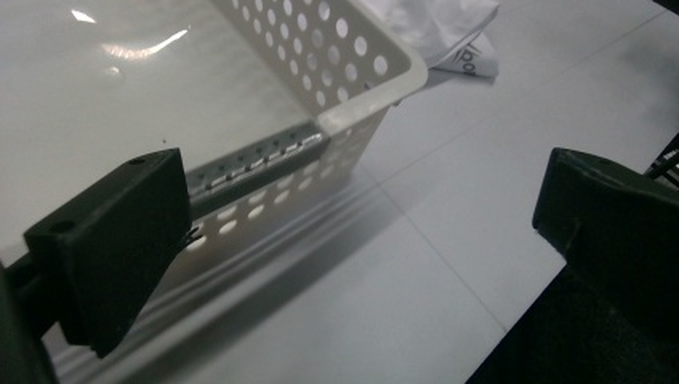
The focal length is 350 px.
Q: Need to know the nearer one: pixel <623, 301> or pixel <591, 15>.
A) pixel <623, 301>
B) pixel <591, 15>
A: A
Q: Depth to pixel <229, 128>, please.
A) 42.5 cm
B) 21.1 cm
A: B
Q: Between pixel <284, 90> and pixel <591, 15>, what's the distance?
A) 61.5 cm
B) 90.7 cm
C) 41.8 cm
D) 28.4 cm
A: C
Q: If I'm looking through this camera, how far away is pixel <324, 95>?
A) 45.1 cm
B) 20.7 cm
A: B
